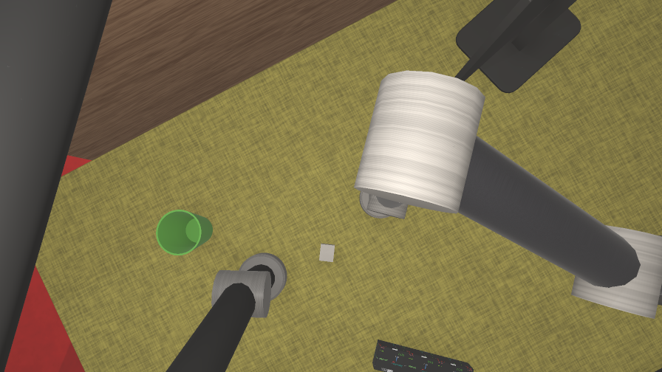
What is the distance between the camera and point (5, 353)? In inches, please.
Looks like 6 inches.

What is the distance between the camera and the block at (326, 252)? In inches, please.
Looks like 31 inches.

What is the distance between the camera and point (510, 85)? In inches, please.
Looks like 32 inches.

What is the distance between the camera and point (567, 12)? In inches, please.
Looks like 32 inches.

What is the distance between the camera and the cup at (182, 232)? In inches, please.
Looks like 31 inches.

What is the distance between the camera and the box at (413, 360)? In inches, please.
Looks like 29 inches.

